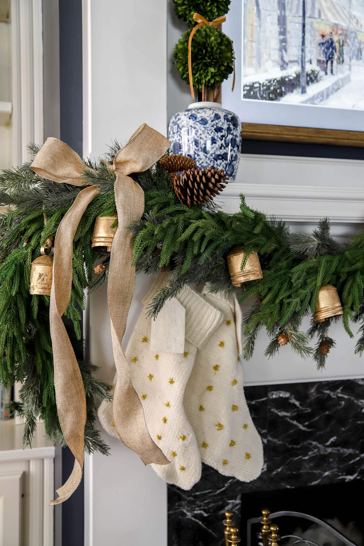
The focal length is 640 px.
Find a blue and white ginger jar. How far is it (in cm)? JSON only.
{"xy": [207, 136], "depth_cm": 158.8}
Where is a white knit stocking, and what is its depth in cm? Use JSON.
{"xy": [168, 388], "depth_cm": 161.5}
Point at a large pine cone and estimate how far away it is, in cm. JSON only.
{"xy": [199, 185], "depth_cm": 139.0}
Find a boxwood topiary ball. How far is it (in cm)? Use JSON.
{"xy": [205, 57], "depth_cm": 167.5}
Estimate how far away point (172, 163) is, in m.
1.498
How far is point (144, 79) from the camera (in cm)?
168.3
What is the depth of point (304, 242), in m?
1.592
